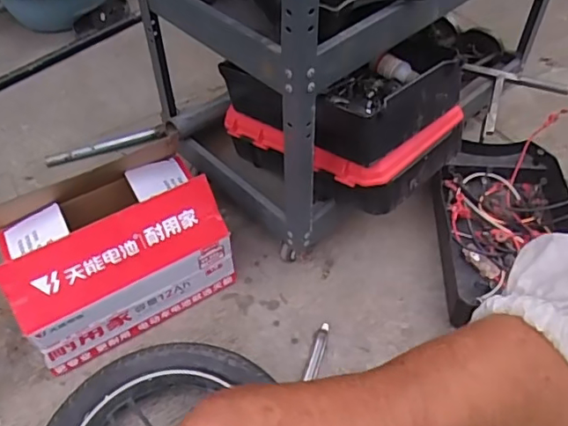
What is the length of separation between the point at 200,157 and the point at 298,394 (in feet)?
2.604

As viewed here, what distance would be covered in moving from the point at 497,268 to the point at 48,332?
715 millimetres

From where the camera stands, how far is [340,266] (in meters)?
0.965

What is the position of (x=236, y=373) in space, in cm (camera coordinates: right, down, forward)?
(-6.8, 22.6, 77.5)

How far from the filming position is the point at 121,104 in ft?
4.169

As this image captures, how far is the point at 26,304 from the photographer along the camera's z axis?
731 mm

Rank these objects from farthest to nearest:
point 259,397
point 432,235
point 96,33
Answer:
point 96,33
point 432,235
point 259,397

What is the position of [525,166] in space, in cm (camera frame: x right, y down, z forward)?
(46.5, -9.0, 105.2)

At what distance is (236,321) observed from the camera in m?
0.912

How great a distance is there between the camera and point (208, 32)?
2.311 ft

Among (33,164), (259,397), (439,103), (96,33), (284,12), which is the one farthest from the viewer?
(96,33)

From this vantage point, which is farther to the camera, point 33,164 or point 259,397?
point 33,164

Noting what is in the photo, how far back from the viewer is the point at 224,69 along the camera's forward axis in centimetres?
87.3

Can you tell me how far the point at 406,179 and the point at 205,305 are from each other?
395 millimetres

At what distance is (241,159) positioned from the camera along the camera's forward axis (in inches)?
39.66

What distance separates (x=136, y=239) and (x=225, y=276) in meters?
0.194

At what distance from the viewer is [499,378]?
0.785ft

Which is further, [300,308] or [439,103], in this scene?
[300,308]

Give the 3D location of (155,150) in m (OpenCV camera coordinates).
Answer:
(-0.213, -0.104, 0.879)

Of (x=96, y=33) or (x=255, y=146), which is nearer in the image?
(x=255, y=146)

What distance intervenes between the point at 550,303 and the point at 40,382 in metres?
0.796

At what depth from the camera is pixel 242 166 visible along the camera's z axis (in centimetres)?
100.6

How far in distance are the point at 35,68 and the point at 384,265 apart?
3.242ft
